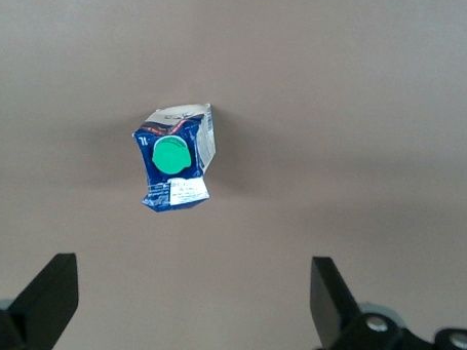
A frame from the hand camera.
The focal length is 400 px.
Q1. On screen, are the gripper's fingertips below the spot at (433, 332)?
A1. No.

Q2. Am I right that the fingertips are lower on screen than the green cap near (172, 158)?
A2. Yes.

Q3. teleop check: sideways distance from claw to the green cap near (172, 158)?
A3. For the green cap near (172, 158): 3.3 cm left.

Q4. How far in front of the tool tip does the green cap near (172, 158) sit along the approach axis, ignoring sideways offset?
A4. 18.8 cm from the fingertips.

